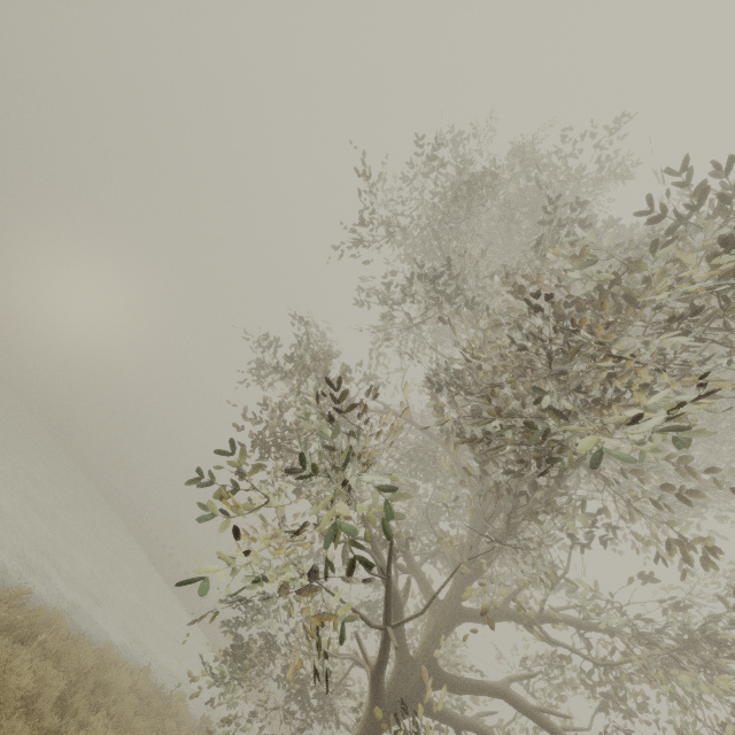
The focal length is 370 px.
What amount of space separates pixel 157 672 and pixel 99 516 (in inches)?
994

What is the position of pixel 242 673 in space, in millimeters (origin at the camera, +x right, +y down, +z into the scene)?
(-2800, 6877, 8258)

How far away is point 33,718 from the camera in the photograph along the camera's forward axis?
5738 mm

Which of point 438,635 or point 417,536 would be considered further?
point 417,536

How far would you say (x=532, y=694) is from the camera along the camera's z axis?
25.2ft

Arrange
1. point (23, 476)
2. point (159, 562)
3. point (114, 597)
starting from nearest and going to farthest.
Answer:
point (114, 597) < point (23, 476) < point (159, 562)

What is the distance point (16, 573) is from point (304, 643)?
8.61 meters

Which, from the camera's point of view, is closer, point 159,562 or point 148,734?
point 148,734

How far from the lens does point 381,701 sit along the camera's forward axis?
17.6 feet

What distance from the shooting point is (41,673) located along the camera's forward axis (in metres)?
6.48

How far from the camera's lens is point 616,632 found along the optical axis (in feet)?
19.4

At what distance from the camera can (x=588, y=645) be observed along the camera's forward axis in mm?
6160

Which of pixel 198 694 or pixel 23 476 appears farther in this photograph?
pixel 23 476

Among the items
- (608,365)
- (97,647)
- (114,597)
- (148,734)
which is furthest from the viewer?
(114,597)

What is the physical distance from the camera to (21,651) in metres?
6.78

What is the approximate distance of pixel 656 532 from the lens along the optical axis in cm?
434

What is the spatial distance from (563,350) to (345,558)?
2565 millimetres

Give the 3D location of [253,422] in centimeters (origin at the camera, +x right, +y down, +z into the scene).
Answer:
(-217, 104, 698)

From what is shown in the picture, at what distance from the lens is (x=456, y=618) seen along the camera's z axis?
21.2 ft

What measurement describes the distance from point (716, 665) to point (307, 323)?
30.1 feet

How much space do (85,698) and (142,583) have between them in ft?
71.2
